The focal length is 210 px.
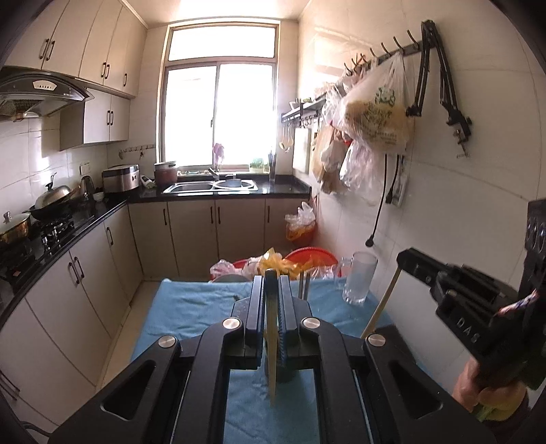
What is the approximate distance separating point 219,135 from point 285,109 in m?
0.689

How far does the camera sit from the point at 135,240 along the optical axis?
1.492 meters

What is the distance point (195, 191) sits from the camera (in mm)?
1531

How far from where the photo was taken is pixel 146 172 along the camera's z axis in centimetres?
179.5

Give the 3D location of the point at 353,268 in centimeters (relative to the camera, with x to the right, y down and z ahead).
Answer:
(24.3, 12.2, 58.1)

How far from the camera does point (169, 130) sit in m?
1.795

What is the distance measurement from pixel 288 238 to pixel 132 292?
4.384ft

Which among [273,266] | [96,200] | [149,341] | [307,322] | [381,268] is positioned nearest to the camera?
[307,322]

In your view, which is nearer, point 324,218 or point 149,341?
point 149,341

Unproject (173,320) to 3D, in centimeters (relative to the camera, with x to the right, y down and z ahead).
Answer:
(-26.8, 25.5, 48.9)

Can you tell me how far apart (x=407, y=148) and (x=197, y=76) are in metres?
2.043

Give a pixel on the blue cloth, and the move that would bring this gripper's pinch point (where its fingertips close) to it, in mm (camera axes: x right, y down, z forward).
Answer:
[190, 307], offset (-234, 196, 418)

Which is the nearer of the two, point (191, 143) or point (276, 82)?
point (276, 82)

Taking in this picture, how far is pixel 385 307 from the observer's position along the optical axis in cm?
70.6

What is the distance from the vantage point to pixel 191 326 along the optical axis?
19.05 inches

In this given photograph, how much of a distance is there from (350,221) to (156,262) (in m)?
1.551

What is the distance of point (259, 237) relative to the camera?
5.445ft

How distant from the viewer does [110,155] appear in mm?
1624
